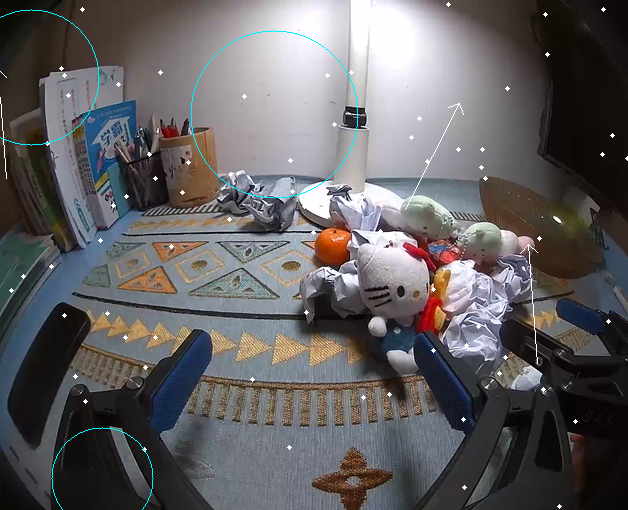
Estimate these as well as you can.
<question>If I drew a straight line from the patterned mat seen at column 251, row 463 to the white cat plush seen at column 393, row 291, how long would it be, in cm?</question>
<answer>13.5 cm</answer>
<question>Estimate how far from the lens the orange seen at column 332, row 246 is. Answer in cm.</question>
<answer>22.8 cm</answer>
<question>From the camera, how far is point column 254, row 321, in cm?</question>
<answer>18.6 cm</answer>
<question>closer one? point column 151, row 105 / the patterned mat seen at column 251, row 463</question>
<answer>The patterned mat seen at column 251, row 463</answer>
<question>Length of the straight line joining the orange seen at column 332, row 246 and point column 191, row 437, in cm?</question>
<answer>19.8 cm</answer>
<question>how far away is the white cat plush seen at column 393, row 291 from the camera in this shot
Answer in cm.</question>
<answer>14.0 cm</answer>
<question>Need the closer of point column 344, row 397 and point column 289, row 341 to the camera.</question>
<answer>Point column 344, row 397</answer>
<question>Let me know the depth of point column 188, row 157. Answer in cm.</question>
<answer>30.4 cm</answer>
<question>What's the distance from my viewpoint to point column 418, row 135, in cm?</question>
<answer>36.2 cm</answer>
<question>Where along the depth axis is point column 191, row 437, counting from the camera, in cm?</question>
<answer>10.6 cm</answer>
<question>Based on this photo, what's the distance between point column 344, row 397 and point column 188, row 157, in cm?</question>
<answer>36.1 cm</answer>
